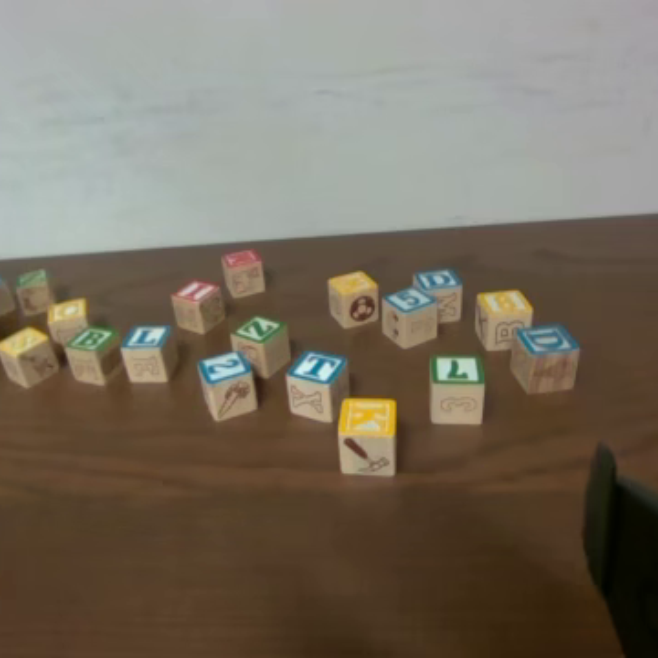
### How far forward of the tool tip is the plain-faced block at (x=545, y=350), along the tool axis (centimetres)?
24.6 centimetres

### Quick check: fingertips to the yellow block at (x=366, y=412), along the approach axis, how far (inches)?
8.1 inches

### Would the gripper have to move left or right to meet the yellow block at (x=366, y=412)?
right

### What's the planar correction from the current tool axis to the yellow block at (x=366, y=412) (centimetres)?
4.9 centimetres right and 10.6 centimetres down

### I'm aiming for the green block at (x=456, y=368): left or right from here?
right

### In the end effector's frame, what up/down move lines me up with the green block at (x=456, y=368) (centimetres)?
9.6 centimetres down

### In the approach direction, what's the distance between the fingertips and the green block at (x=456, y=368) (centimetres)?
23.6 centimetres

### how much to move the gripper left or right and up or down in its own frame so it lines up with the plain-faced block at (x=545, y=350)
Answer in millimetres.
161 millimetres right and 89 millimetres down

